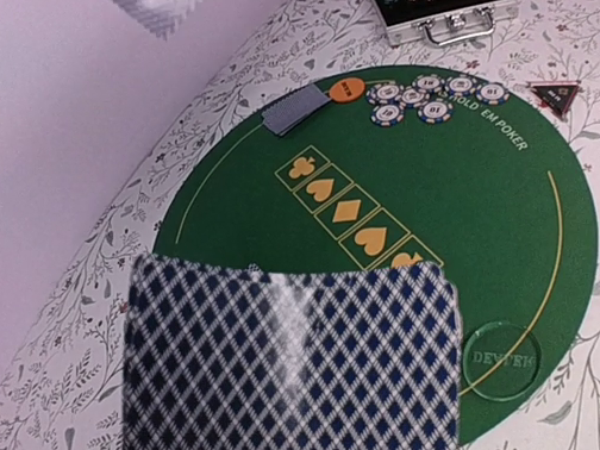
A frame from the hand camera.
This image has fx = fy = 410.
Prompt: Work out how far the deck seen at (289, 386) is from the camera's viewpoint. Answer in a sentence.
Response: The camera is 61 millimeters from the deck seen at (289, 386).

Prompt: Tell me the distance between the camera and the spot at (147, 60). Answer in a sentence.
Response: I'd estimate 576 millimeters.

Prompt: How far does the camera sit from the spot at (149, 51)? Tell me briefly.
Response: About 575 millimeters.

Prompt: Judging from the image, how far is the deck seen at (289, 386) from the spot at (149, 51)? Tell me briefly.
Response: Looks like 641 millimeters.

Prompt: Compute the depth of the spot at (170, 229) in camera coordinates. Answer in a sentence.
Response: I'd estimate 488 millimeters.

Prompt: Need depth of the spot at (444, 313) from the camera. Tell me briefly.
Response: About 66 millimeters.

